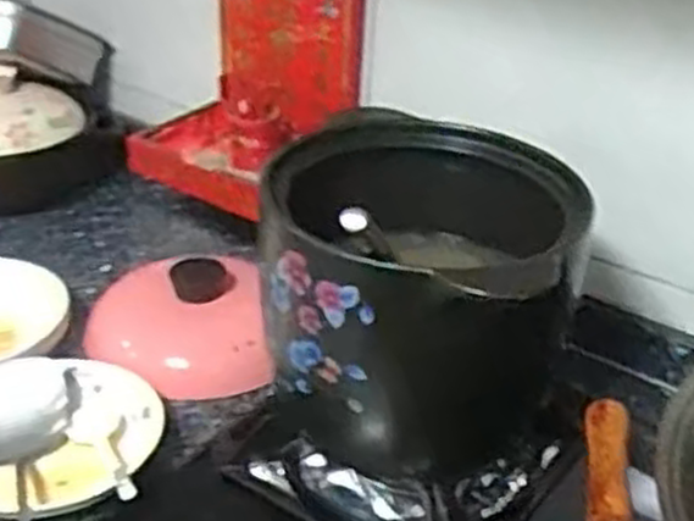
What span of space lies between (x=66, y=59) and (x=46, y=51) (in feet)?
0.087

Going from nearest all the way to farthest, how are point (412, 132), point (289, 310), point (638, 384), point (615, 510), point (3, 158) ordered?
point (615, 510), point (289, 310), point (412, 132), point (638, 384), point (3, 158)

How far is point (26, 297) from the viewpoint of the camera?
108.8cm

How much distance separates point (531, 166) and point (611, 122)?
0.811 ft

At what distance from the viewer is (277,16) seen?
1.187 meters

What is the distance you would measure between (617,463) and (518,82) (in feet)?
1.785

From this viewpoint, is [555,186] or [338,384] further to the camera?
[555,186]

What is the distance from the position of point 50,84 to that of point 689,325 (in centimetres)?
92.3

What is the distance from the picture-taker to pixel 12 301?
1087 mm

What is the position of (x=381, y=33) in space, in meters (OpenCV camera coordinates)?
(0.038, -0.247, 1.061)

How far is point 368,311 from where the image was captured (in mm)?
674

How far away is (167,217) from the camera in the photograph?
133.4 centimetres

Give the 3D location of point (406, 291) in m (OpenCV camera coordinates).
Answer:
(0.041, 0.021, 0.650)

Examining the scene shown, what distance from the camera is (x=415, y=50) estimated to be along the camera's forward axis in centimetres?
105.9

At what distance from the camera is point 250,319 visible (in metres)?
1.026

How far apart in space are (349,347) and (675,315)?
1.560 feet

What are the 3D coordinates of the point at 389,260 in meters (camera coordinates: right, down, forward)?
(0.030, 0.000, 0.659)

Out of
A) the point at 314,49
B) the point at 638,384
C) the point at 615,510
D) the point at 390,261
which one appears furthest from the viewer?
the point at 314,49

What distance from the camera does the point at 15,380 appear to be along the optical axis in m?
0.923

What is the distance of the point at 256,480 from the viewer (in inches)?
34.25

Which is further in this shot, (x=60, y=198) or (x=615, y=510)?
(x=60, y=198)

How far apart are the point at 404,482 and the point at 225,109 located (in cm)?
58.1
